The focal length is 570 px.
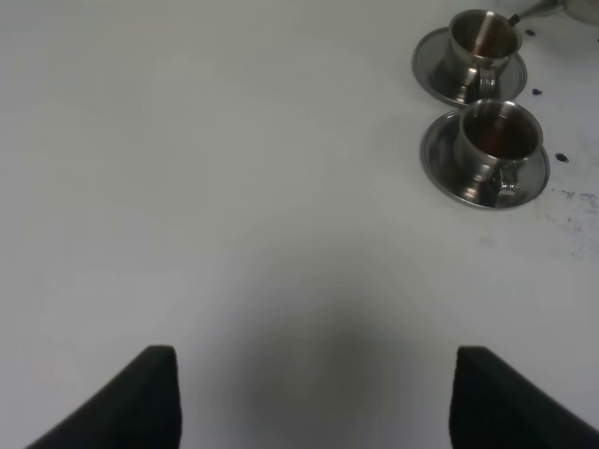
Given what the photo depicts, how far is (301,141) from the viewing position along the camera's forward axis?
49.4 cm

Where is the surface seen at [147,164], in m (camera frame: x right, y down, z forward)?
(-0.129, -0.052, 0.466)

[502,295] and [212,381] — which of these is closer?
[212,381]

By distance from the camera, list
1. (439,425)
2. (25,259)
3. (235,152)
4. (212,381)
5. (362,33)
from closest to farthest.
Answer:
(439,425), (212,381), (25,259), (235,152), (362,33)

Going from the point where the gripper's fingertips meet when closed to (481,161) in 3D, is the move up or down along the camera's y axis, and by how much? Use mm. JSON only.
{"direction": "up", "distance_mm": 82}

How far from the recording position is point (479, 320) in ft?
1.35

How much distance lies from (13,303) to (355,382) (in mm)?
237

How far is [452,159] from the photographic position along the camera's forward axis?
47.1 cm

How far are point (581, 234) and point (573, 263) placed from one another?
0.03m

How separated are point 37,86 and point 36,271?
0.628ft

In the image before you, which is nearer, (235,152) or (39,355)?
(39,355)

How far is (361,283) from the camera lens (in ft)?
1.38

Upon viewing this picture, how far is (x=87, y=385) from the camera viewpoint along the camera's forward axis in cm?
36.1

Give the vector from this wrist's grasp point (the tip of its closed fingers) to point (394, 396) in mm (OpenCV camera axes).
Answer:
(56, 80, 250)

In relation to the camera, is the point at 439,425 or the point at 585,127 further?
the point at 585,127

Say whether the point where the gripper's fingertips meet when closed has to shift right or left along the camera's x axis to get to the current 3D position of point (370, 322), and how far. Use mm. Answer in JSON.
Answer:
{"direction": "right", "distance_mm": 43}

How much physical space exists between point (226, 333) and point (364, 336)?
95mm

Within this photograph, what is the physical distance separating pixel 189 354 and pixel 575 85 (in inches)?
21.99

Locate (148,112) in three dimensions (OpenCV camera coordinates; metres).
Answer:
(-0.136, -0.101, 0.498)

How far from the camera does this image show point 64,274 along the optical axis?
405 mm

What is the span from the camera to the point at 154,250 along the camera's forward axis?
42.1 cm

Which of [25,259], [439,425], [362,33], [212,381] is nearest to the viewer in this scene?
[439,425]

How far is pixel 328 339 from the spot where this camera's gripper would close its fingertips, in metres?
0.27

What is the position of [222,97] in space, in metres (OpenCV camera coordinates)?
(-0.074, -0.118, 0.515)

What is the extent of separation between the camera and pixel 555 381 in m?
0.39

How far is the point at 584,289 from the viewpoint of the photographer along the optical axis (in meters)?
0.43
